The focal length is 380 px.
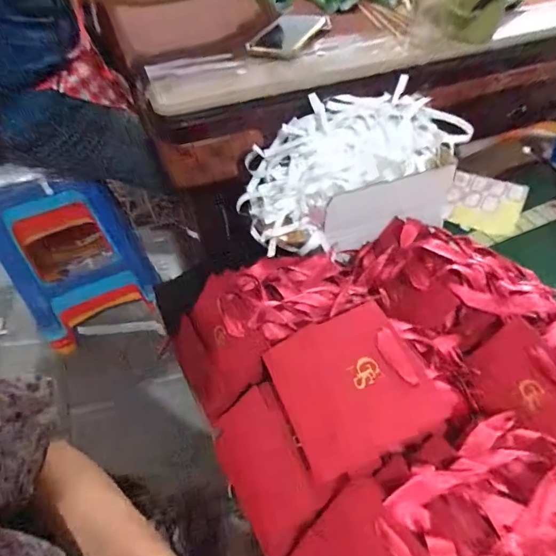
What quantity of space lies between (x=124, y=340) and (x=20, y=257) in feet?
1.195

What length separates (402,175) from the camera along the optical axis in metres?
0.497

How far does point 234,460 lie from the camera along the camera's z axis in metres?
0.435

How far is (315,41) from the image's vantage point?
0.591 m

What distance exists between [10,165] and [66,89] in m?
0.207

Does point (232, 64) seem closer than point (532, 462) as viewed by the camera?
No

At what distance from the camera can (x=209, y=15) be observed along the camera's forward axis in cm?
93.7

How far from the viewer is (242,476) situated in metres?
0.431

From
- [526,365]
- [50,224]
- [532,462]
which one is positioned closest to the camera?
[532,462]

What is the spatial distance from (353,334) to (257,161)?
0.297 meters

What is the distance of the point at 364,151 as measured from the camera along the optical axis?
1.634 ft

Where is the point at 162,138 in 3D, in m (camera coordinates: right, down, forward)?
(-0.158, -0.191, 0.524)

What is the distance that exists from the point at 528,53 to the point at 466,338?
494 millimetres

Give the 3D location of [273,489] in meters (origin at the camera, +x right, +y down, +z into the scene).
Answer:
(-0.005, 0.226, 0.408)

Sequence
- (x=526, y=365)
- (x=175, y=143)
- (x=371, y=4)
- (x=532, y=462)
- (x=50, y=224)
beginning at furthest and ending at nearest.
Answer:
(x=50, y=224) → (x=371, y=4) → (x=175, y=143) → (x=526, y=365) → (x=532, y=462)

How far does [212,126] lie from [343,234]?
0.235m

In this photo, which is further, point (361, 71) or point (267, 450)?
point (361, 71)

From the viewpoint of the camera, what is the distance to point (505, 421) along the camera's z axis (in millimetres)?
393

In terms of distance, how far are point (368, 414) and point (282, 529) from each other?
14.7cm

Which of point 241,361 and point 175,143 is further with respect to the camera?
point 175,143

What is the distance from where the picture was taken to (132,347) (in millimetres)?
1138

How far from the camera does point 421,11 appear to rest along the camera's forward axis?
59.4cm

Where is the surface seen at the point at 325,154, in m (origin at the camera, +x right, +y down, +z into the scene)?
(0.061, -0.160, 0.494)
